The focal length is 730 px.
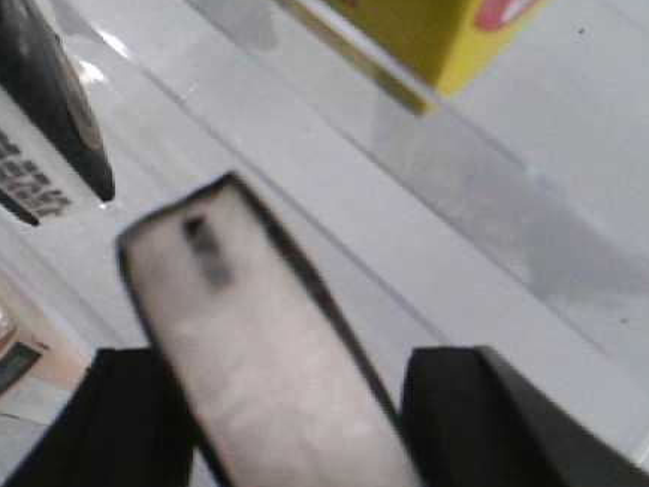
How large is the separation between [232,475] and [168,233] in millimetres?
34

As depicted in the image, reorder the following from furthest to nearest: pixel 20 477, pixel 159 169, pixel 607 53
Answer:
pixel 607 53 → pixel 159 169 → pixel 20 477

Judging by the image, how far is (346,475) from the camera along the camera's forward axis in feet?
0.32

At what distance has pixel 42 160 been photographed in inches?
6.00

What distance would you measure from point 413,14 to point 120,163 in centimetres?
18.0

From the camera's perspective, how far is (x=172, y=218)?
105mm

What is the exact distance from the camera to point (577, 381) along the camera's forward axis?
0.26m

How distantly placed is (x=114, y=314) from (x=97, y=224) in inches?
1.33

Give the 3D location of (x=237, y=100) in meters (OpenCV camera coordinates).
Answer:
(-0.033, -0.055, 0.277)

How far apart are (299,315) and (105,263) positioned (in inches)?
6.61

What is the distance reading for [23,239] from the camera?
25.2cm

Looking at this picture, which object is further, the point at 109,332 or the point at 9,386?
the point at 109,332

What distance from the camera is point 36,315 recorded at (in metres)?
0.18

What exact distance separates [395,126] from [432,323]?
115mm

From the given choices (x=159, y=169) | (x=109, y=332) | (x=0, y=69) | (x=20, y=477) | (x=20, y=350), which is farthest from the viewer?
(x=159, y=169)

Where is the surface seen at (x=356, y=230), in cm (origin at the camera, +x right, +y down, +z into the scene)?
(1.1, -0.5, 26.5)

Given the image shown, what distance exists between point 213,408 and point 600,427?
189 mm

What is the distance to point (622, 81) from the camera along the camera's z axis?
0.955 ft

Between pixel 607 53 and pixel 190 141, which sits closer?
pixel 190 141

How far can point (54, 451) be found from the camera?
0.294 feet

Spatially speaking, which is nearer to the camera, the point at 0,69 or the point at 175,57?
the point at 0,69

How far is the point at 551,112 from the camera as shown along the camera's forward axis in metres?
0.28

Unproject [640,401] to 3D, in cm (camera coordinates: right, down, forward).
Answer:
(10.3, 5.1, 25.4)
